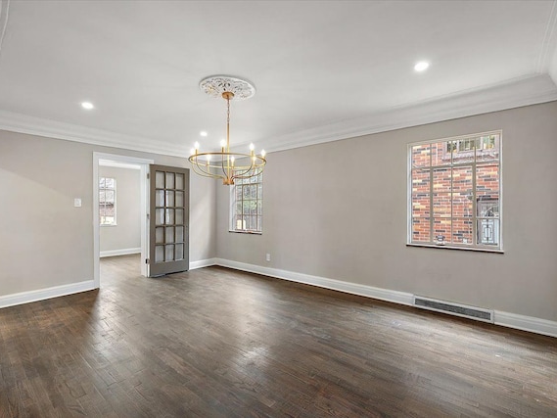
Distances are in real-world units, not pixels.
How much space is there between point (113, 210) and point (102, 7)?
7667 mm

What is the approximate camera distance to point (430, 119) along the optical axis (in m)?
3.70

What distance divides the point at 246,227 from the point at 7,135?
4.07 m

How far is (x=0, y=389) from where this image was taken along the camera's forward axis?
2.17 meters

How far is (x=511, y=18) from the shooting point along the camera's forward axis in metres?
2.00

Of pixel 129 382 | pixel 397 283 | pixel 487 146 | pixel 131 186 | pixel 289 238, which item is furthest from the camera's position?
pixel 131 186

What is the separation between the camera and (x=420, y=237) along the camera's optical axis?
153 inches

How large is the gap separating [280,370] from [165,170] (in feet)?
15.3

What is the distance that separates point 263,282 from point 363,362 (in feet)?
9.40

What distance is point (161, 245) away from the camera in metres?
5.74

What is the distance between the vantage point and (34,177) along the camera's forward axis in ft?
14.1

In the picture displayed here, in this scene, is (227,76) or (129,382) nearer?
(129,382)

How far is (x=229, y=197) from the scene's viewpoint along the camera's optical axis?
651 centimetres

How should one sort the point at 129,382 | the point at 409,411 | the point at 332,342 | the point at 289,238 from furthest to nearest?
the point at 289,238 > the point at 332,342 > the point at 129,382 > the point at 409,411

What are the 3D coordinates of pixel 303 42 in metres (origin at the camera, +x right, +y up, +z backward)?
(0.21, 1.35, -2.30)

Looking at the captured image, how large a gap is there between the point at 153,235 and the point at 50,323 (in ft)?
7.76

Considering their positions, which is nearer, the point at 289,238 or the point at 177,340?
the point at 177,340

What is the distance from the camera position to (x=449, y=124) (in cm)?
357

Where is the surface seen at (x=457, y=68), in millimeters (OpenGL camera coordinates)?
(1748, 1375, -2735)

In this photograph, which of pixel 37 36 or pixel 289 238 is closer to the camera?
pixel 37 36

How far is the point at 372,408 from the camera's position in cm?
190

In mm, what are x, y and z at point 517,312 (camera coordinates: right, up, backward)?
(2664, -1156, -3114)

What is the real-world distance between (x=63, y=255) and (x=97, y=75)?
308 cm
